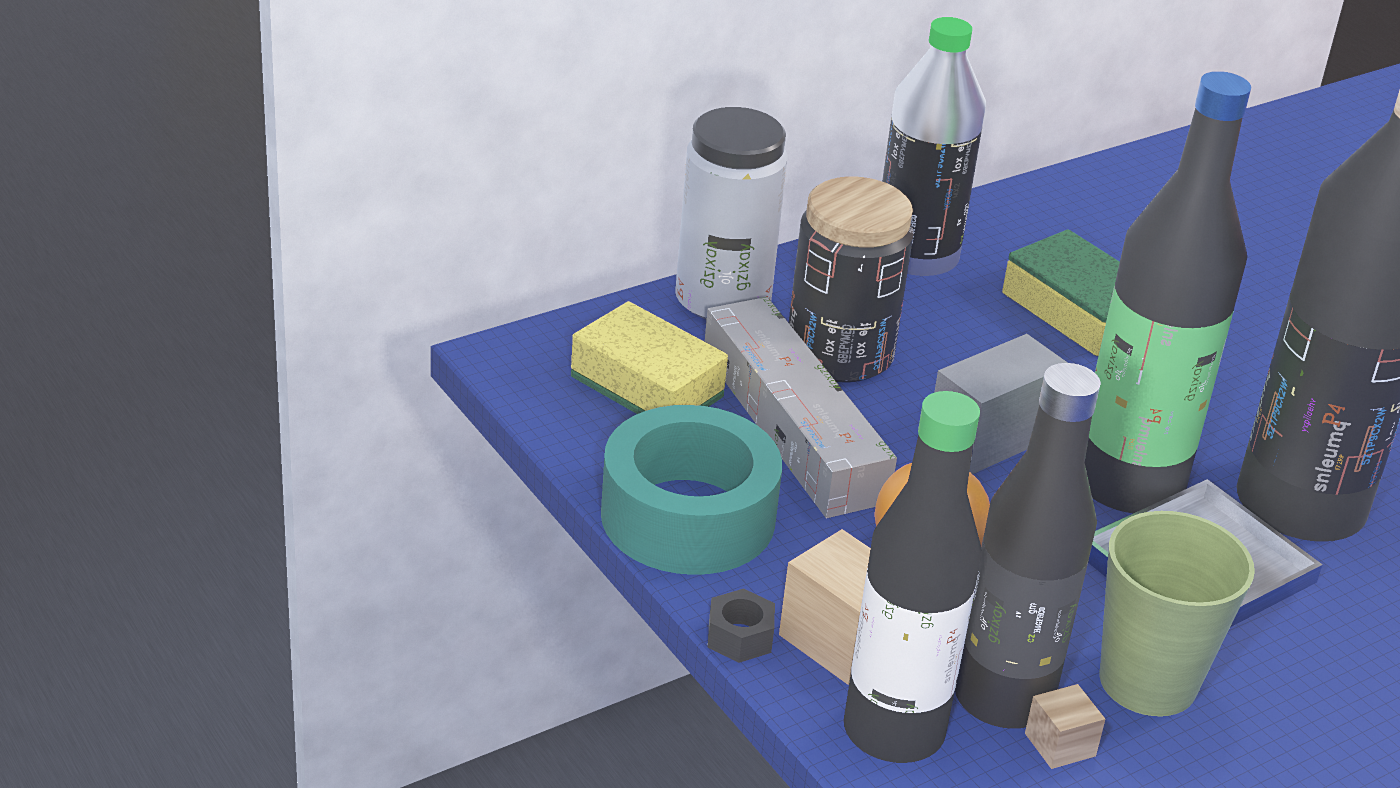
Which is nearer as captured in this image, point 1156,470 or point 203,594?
point 1156,470

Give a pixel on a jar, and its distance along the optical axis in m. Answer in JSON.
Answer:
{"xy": [730, 209], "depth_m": 1.537}

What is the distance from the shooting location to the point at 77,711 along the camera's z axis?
7.290ft

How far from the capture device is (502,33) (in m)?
1.74

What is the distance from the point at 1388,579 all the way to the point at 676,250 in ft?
2.51

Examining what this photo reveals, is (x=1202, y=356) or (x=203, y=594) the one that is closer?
(x=1202, y=356)

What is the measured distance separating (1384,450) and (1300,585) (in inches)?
4.13

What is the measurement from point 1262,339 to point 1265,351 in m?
0.02

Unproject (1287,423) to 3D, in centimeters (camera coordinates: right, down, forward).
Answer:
(37.7, 1.9, 141.3)

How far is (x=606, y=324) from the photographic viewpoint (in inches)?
59.98

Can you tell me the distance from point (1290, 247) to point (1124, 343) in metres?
0.41

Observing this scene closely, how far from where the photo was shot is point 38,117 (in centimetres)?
315.1

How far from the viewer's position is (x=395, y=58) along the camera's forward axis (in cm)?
169.6

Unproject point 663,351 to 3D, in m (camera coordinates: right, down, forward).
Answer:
(-0.025, -0.029, 1.503)

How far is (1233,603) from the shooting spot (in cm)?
124.6

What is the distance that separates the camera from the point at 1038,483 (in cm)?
119.7

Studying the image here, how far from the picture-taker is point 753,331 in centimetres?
152.5

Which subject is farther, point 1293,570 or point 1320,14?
point 1320,14
